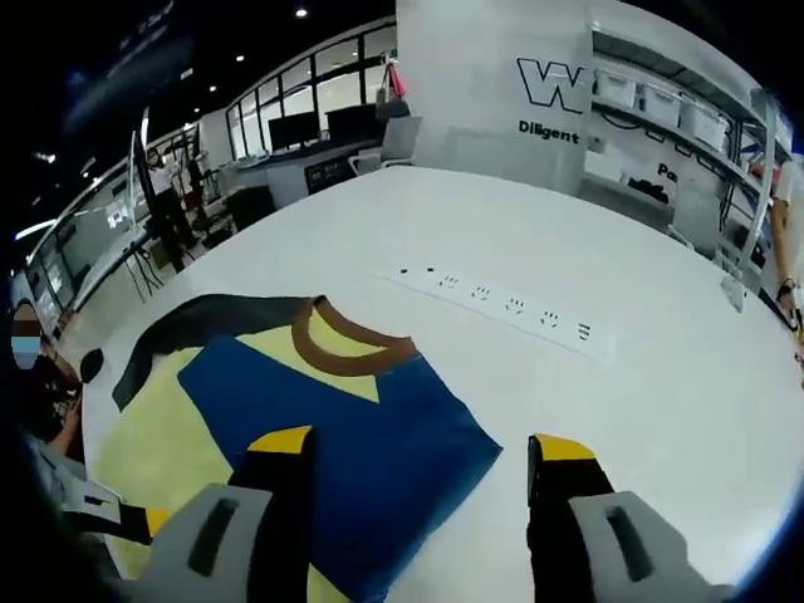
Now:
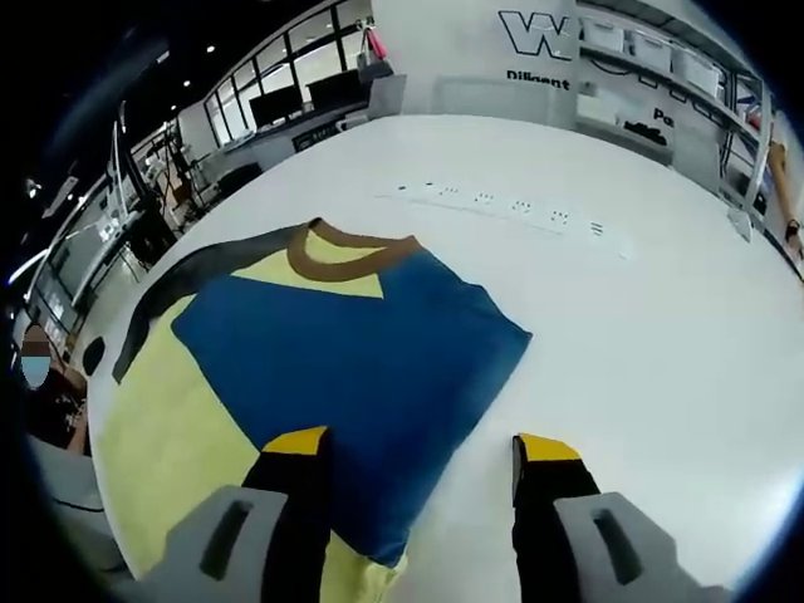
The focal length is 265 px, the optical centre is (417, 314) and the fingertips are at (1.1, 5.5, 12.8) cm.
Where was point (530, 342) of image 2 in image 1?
[500, 455]
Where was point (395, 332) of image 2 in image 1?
[386, 437]
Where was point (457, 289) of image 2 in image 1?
[444, 403]
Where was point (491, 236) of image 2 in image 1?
[482, 342]
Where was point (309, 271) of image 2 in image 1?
[311, 357]
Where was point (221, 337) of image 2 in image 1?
[226, 400]
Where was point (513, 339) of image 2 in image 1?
[485, 454]
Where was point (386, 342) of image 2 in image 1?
[377, 445]
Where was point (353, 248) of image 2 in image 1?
[354, 340]
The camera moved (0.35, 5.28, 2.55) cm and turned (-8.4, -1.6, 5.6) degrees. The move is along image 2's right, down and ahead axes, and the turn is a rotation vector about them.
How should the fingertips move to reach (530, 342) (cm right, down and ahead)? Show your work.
Match in image 1: (500, 455)
Lens distortion: too large to triangulate
Estimated depth ~ 15.1 cm
Right of the camera ~ 6.9 cm
Down from the camera ~ 1.7 cm
Offset = (right, down, depth) - fingertips = (6.9, 1.7, 15.1) - (1.1, 5.5, 12.8) = (5.8, -3.8, 2.3) cm
Is that point where the fingertips would close? no
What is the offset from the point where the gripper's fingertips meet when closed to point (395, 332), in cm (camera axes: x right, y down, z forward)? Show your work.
Match in image 1: (386, 437)
Lens distortion: too large to triangulate
Estimated depth ~ 16.4 cm
Right of the camera = (x - centre x) * depth / focal length = (395 - 417) * 16.4 / 265 = -1.4 cm
Down from the camera = (y - centre y) * depth / focal length = (332 - 314) * 16.4 / 265 = 1.1 cm
Offset = (right, down, depth) - fingertips = (-1.4, 1.1, 16.4) - (1.1, 5.5, 12.8) = (-2.5, -4.4, 3.6) cm
Is that point where the fingertips would close? no
